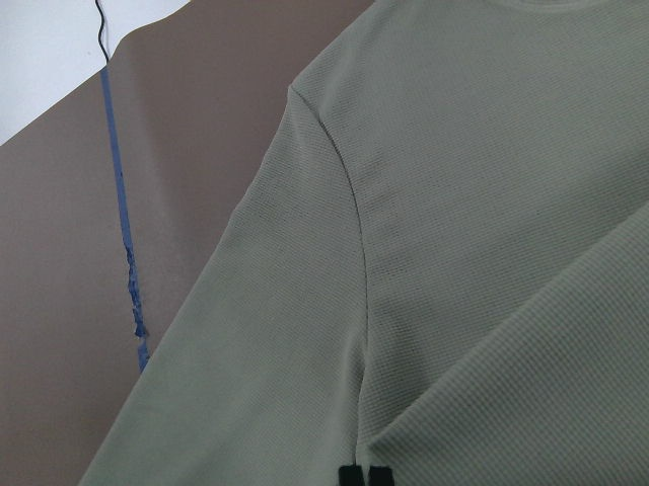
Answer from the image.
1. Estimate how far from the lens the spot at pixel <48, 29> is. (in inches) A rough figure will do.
29 in
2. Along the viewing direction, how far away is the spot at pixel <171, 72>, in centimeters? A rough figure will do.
42 cm
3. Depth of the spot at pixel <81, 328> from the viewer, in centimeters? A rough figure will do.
41 cm
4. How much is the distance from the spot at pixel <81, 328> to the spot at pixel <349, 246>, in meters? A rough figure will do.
0.26 m
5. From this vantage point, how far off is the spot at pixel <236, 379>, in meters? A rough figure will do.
0.33 m
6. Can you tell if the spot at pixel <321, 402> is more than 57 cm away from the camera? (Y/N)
N
